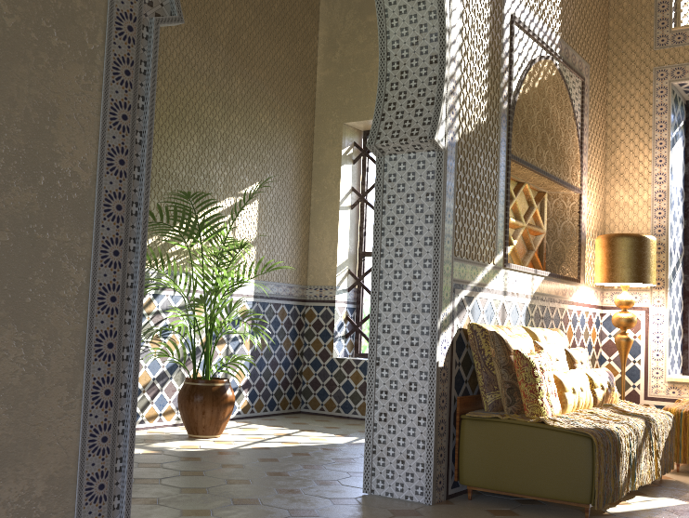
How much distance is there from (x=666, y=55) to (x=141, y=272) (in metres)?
9.23

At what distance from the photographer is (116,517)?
4215 mm

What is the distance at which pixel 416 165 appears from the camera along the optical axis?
745cm

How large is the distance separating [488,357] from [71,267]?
4.55 meters

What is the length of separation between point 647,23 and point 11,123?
9.90 meters

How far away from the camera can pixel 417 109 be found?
7417 millimetres

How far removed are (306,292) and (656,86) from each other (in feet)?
21.0

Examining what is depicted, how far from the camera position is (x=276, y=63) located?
1355 cm

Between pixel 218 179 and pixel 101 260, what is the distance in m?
8.32

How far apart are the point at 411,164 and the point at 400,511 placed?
303 cm

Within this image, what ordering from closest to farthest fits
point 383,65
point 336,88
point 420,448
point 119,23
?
1. point 119,23
2. point 420,448
3. point 383,65
4. point 336,88

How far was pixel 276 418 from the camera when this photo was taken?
13046 mm

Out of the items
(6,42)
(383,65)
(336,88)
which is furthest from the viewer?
(336,88)

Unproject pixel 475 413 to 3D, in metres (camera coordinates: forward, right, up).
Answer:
(7.36, 1.18, -1.38)

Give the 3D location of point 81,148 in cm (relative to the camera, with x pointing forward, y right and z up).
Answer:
(406, -130, 55)

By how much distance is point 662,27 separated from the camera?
11.3 metres

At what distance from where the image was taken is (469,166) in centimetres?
781

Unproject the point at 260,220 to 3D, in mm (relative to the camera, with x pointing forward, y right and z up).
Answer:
(13175, -1347, 610)

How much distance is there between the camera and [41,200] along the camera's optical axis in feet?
12.7

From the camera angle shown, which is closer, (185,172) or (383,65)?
(383,65)

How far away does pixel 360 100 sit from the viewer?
45.7 ft

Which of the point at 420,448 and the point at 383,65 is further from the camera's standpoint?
the point at 383,65

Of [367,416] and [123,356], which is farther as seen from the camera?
[367,416]
